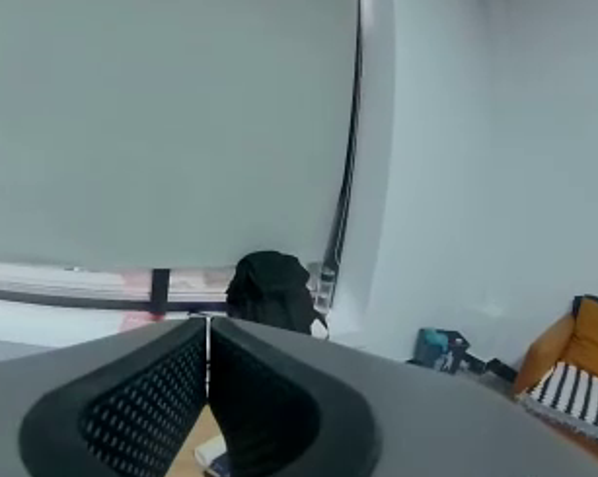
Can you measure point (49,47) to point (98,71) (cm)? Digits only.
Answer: 21.2
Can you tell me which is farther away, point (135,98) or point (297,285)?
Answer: point (297,285)
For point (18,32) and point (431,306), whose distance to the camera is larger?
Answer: point (431,306)
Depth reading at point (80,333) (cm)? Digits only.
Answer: 87.6
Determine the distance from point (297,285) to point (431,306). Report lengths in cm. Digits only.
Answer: 90.8
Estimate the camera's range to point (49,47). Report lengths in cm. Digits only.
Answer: 64.9
